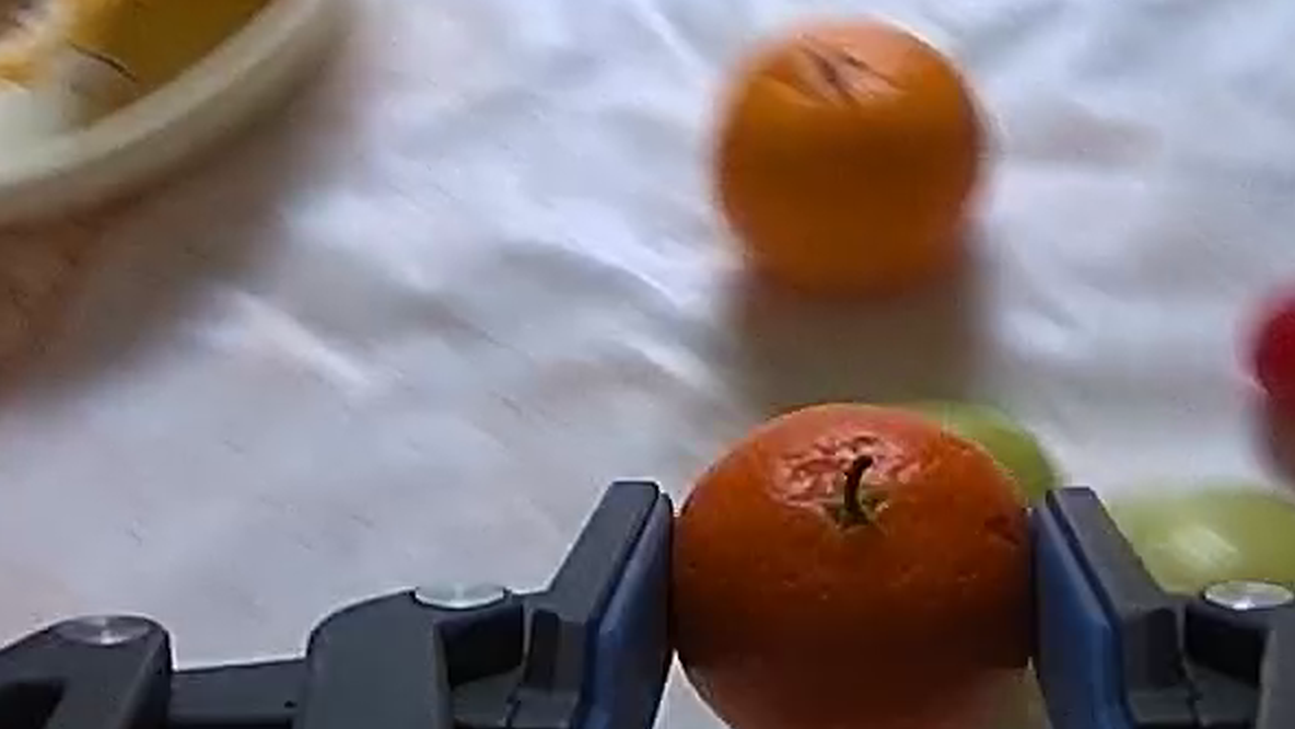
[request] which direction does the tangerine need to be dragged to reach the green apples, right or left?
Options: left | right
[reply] right
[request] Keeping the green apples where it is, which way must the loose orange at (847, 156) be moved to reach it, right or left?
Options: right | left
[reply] right
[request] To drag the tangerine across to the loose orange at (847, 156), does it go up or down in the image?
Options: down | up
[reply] up
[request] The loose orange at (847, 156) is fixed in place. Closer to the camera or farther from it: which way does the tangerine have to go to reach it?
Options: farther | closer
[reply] farther
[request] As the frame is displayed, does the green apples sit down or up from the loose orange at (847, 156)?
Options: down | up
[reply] down
